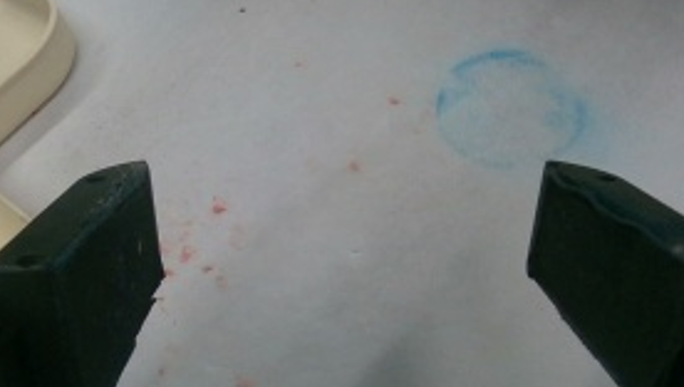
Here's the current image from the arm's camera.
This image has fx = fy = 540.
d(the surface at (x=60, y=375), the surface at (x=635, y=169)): 153 mm
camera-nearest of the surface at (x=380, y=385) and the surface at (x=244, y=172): the surface at (x=380, y=385)
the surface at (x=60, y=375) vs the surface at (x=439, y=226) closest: the surface at (x=60, y=375)
